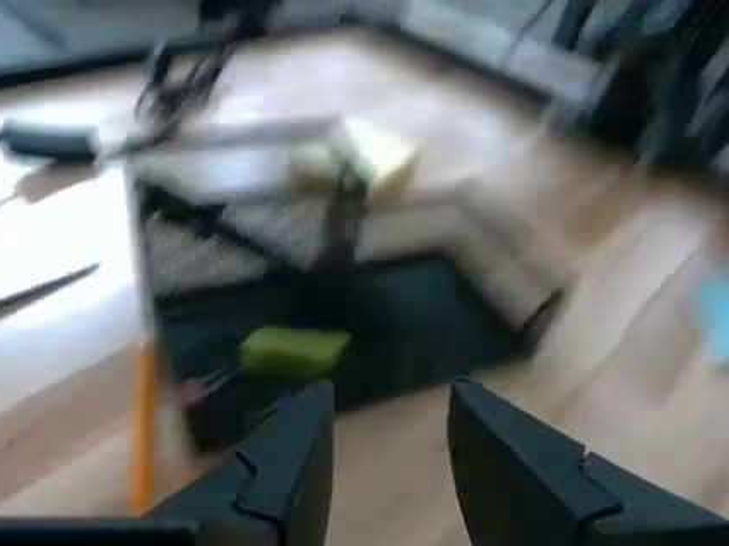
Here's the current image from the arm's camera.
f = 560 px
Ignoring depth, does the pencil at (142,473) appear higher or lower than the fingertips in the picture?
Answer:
The pencil at (142,473) is lower in the picture.
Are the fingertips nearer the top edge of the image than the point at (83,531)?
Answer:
Yes.
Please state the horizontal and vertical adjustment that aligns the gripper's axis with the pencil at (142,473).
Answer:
Move 99 millimeters left and 89 millimeters down.
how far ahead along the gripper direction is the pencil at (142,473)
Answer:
Approx. 101 millimeters.
